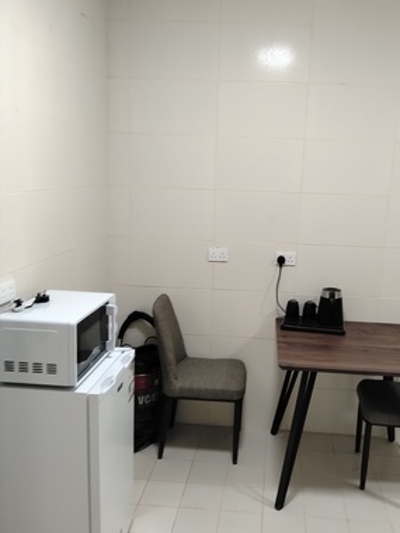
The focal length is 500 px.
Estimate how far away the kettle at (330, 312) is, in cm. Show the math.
Edges: (330, 287), (330, 330)
Real span ≈ 24.1 cm
Span in the image = 330 − 287 = 43 px
Depth = focal length × real span / span in the image = 500 × 24.1 / 43 = 280.2 cm
